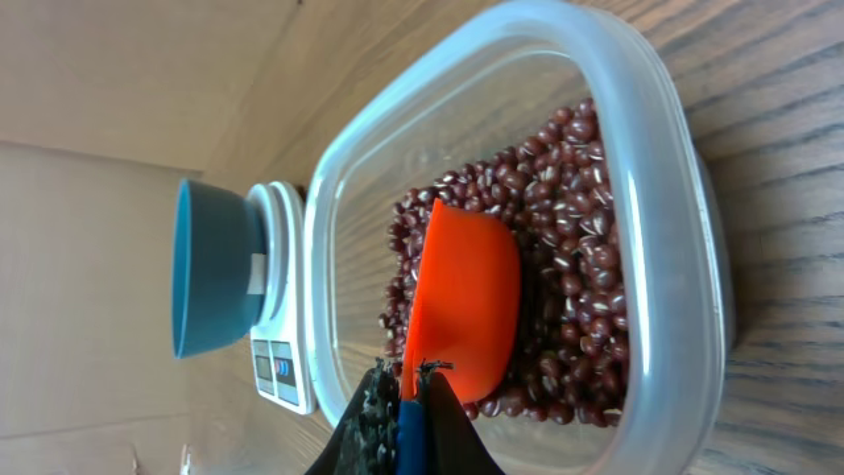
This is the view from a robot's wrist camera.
Input: Quick check: fingertips to the orange scoop, along the approach axis, how far? A rough figure will do. Answer in a sentence.
Output: Along where the gripper points, the separation between its tips and the orange scoop is 26mm.
Input: What is the depth gap between the gripper fingertips and the bright blue round bowl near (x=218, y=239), along the approach direction only? A rough figure will do. Answer in a sentence.
Output: The approach-axis offset between the TCP and the bright blue round bowl is 241mm.
Input: Is the target, the bright blue round bowl, left or right of where the fingers are? Answer in a sentence.
Output: The bright blue round bowl lies to the gripper's left.
